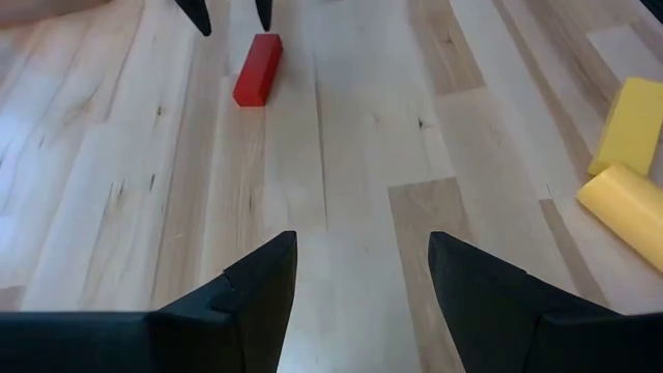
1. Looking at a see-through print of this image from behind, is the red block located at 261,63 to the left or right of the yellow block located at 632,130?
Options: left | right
right
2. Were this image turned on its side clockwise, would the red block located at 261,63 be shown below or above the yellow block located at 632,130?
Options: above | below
above
